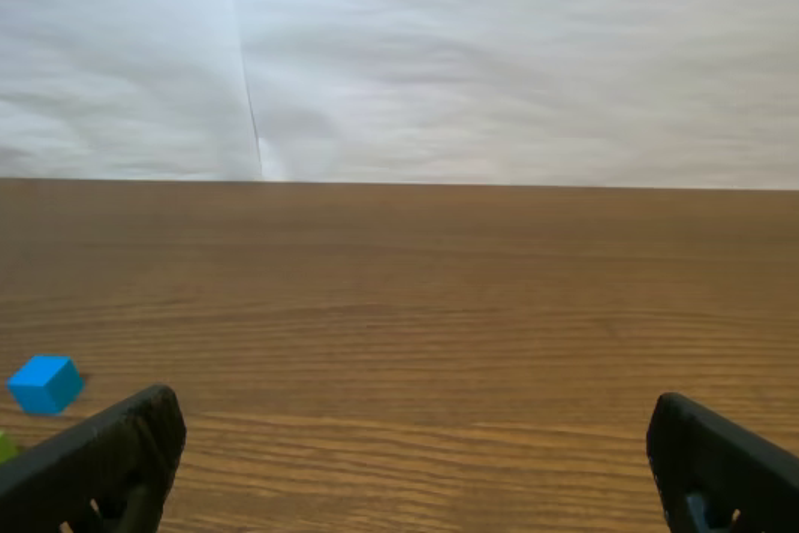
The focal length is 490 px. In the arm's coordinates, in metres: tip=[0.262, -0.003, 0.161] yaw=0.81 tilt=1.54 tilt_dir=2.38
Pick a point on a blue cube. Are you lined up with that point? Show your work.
Blue cube: pixel (45, 385)
Going straight down, the gripper lands: below the image
Error right in the image ≈ -0.239 m
Error up in the image ≈ 0.157 m
Image right, in the arm's axes = (cos(yaw), sin(yaw)) = (cos(0.81), sin(0.81)) = (0.689, 0.724)
Image up, in the arm's axes = (-sin(yaw), cos(yaw)) = (-0.724, 0.689)
Move = error right · image right + error up · image up = -0.239 · (0.689, 0.724) + 0.157 · (-0.724, 0.689) = (-0.278, -0.065) m
Goal = tip + move = (0.262, -0.003) + (-0.278, -0.065) = (-0.016, -0.068) m
Length of the move = √((-0.278)² + (-0.065)²) = 0.285 m
Lined up (within 0.02 m)? 0.285 ≥ 0.02, so no
